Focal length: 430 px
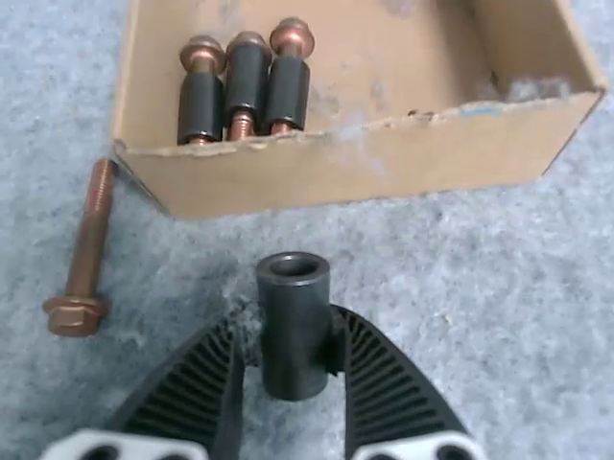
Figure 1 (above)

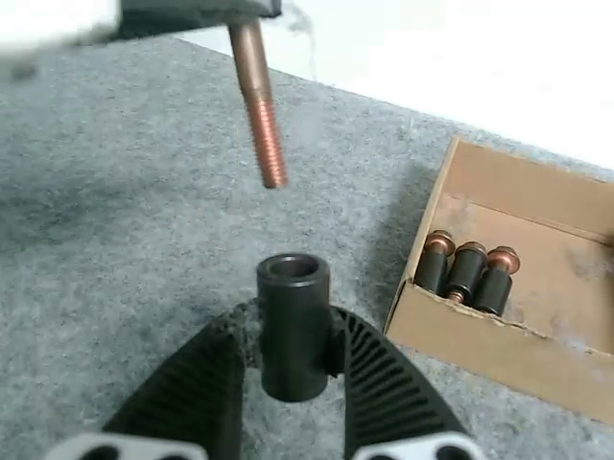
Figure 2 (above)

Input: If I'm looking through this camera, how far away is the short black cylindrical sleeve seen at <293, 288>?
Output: 3.9 inches
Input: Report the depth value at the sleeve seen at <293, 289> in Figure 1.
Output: 4.0 inches
